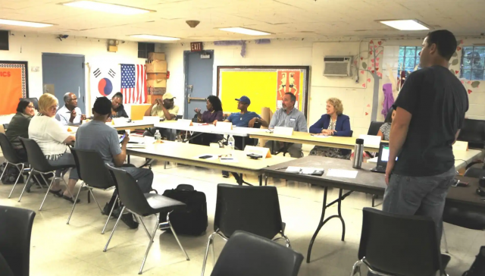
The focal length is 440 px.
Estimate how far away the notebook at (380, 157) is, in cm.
356.1
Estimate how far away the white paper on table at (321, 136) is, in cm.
606.4
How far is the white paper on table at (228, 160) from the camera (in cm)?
403.9
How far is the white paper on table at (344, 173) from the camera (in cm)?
341.0
